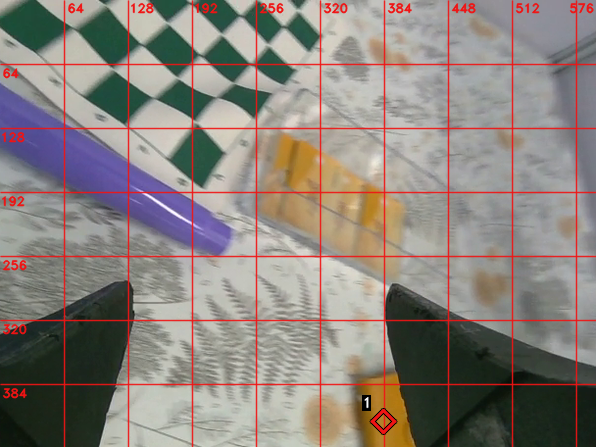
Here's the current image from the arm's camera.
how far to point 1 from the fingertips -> 26.5 centimetres away.
